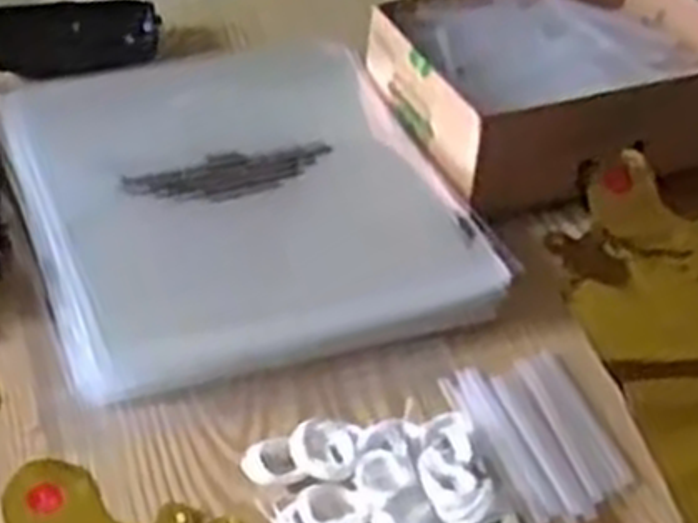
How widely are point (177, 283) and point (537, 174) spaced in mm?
212

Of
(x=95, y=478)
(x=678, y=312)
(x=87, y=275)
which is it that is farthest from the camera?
(x=678, y=312)

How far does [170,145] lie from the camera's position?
0.693 meters

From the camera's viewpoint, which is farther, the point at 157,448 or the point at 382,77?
the point at 382,77

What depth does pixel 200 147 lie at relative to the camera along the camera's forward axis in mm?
695

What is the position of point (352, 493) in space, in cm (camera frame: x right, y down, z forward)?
(0.1, 9.8, 54.5)

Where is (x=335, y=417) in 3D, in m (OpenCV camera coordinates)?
(-0.006, 0.072, 0.591)

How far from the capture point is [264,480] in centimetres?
55.5

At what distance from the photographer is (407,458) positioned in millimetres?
558

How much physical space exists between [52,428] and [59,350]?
0.151 ft

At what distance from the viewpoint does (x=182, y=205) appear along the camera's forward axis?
65.2 cm

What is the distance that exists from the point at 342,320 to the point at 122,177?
14.6cm

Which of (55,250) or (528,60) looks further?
(528,60)

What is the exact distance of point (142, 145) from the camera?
2.260ft

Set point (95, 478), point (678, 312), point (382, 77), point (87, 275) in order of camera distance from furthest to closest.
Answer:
point (382, 77) → point (678, 312) → point (87, 275) → point (95, 478)

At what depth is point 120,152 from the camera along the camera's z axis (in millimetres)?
683

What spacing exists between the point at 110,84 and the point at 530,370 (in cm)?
28.9

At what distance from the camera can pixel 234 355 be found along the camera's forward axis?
1.988 feet

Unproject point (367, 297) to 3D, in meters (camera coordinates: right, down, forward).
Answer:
(0.009, 0.017, 0.625)

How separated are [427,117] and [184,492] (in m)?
0.264

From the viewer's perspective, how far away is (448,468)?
55.6 centimetres

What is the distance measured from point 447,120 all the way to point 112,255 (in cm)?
19.6
